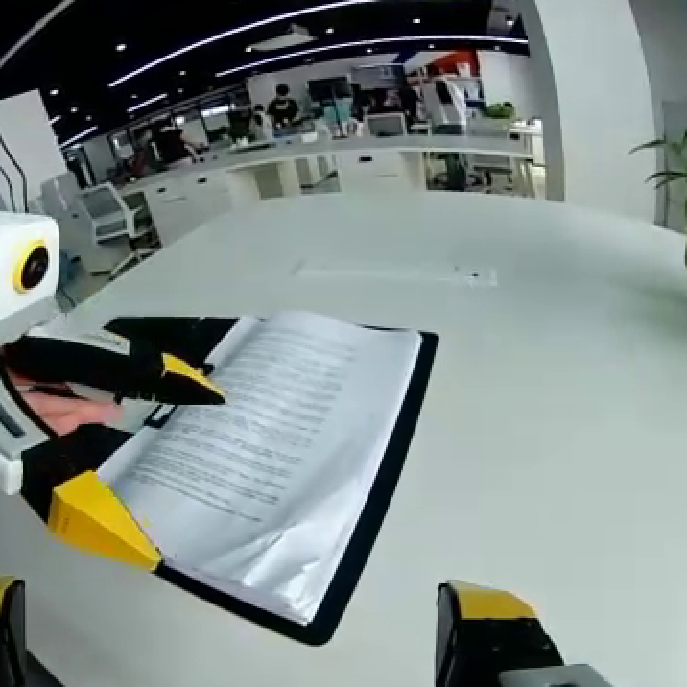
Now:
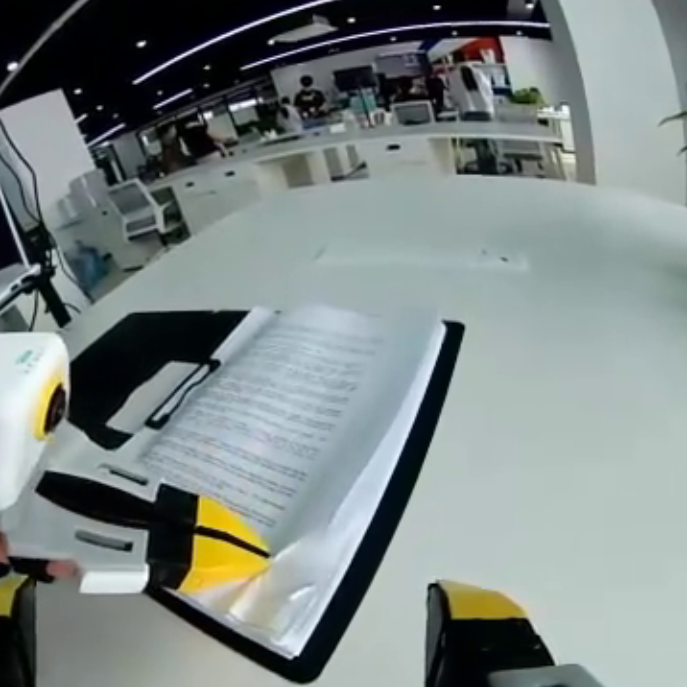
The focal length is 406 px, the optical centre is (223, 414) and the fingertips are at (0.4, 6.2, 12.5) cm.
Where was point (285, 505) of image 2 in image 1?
[285, 485]
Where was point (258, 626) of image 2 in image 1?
[273, 593]
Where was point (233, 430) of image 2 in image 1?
[230, 423]
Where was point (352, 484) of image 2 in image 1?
[346, 471]
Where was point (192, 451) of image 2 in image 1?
[194, 442]
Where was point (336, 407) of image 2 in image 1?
[325, 404]
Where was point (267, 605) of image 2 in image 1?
[280, 575]
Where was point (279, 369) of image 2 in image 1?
[268, 369]
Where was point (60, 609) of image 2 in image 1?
[68, 589]
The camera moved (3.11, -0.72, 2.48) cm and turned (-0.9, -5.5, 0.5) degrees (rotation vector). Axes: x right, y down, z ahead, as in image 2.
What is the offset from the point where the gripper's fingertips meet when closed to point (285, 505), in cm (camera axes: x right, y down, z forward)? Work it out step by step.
Match in image 1: (285, 485)
Lens distortion: small
Without the rotation = (285, 485) rotated by (0.9, 5.5, -0.5) degrees = (326, 479)
Shift in x = 326 - 285 = 41 px
Pixels from centre = 326 - 223 = 103 px
Depth = (focal length * move right - pixels from centre * move ahead) / shift = (406 * 3.11 - 103 * 2.48) / 41 = (1262.66 - 255.44) / 41 = 1007.22 / 41 = 24.6 cm
Right of the camera: about 3.9 cm
Down from the camera: about 5.6 cm
Offset = (right, down, depth) - fingertips = (3.9, 5.6, 24.6) - (0.4, 6.2, 12.5) = (3.5, -0.6, 12.1) cm
If I closed now, would that point be between the fingertips? no
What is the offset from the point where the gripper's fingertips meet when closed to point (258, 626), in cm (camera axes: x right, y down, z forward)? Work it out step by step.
Match in image 1: (273, 593)
Lens distortion: large, but it has little effect on this depth
Without the rotation = (273, 593) rotated by (0.9, 5.5, -0.5) degrees = (314, 588)
Shift in x = 314 - 258 = 56 px
Pixels from centre = 314 - 223 = 91 px
Depth = (focal length * move right - pixels from centre * move ahead) / shift = (406 * 3.11 - 91 * 2.48) / 56 = (1262.66 - 225.68) / 56 = 1036.98 / 56 = 18.5 cm
Right of the camera: about 1.7 cm
Down from the camera: about 10.8 cm
Offset = (right, down, depth) - fingertips = (1.7, 10.8, 18.5) - (0.4, 6.2, 12.5) = (1.3, 4.6, 6.0) cm
If I closed now, would that point be between the fingertips? no
